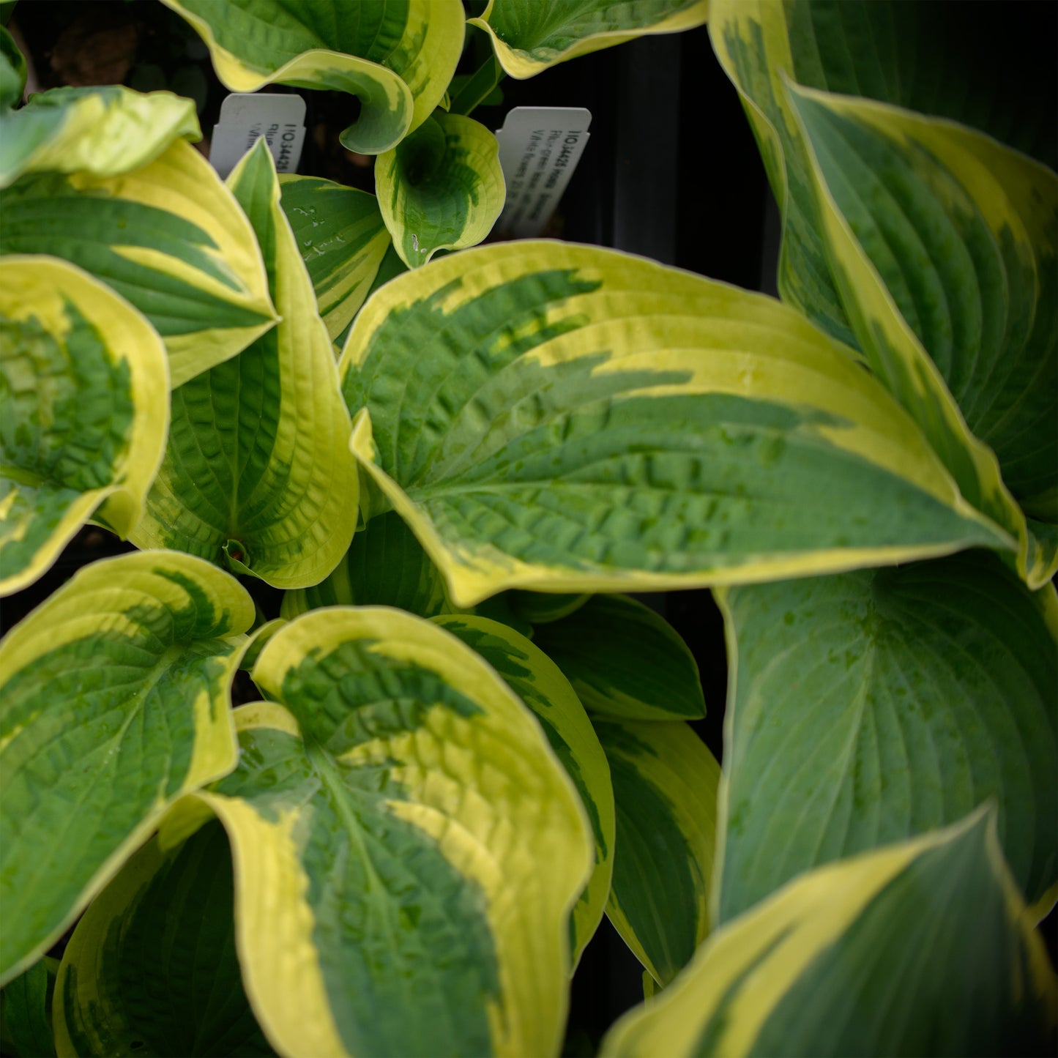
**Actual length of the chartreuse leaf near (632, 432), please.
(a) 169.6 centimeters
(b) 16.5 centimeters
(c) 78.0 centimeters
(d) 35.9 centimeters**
b

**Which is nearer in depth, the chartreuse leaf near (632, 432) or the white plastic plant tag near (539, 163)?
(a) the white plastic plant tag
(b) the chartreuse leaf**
b

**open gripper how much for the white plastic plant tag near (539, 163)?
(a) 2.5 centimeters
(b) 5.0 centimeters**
a

